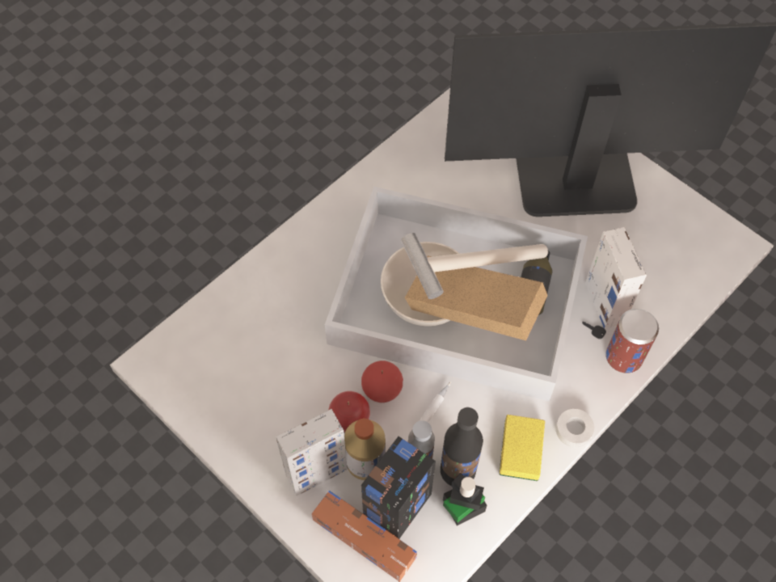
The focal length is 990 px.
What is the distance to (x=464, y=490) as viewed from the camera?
148.3cm

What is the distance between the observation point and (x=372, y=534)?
1.548 metres

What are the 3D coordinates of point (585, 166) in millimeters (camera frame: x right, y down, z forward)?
(369, -231, 1846)

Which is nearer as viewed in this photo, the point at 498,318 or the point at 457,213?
the point at 498,318

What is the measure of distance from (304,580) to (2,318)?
113.3cm

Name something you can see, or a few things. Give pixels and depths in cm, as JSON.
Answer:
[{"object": "box", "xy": [482, 300], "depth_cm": 164.5}, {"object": "key", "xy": [596, 331], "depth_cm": 176.3}]

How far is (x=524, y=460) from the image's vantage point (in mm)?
1622

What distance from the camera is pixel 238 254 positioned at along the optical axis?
2.869 m

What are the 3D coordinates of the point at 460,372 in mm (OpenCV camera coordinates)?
(124, 139, 1699)

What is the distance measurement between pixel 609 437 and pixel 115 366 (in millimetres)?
1387

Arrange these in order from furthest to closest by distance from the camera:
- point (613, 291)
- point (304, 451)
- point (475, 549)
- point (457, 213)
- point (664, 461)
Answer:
point (664, 461) → point (457, 213) → point (613, 291) → point (475, 549) → point (304, 451)

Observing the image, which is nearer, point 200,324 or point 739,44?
point 739,44

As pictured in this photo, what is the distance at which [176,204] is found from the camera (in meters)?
2.956

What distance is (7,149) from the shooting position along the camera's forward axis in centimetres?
305.6

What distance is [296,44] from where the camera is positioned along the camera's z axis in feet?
10.730

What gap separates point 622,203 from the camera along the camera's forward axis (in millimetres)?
1891

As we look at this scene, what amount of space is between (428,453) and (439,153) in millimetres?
657

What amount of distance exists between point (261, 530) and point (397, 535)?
0.998m
